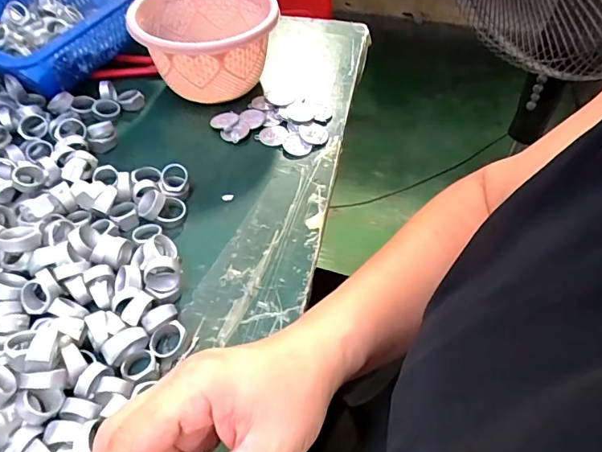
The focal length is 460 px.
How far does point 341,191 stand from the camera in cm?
134.0

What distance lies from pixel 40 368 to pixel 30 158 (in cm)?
22.5

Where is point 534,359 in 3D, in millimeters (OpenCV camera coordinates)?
(85, 48, 169)

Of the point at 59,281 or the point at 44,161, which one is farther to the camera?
the point at 44,161

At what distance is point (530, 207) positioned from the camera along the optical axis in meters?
0.22

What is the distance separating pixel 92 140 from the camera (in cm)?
43.8

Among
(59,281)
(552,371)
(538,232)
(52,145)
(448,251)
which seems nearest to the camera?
(552,371)

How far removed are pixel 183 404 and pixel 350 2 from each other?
6.800ft

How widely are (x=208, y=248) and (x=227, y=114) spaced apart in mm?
162

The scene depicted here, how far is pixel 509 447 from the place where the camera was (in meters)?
0.15

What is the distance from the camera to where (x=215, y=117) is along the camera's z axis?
0.47 m

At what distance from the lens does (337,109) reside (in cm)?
49.1

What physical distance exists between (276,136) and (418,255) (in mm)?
213

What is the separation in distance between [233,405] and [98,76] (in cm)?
44.5

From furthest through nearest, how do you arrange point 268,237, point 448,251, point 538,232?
point 268,237 → point 448,251 → point 538,232

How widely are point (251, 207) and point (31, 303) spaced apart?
17.6 centimetres

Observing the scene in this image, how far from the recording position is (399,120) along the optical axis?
1661 mm

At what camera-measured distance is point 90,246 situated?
0.36 metres

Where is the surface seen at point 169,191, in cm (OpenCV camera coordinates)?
(-11.3, -3.0, 39.6)

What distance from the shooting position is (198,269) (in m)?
0.37

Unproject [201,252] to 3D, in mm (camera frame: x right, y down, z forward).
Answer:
(-80, 20, 377)

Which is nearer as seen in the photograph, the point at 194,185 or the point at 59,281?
the point at 59,281

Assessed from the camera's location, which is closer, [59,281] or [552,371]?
[552,371]
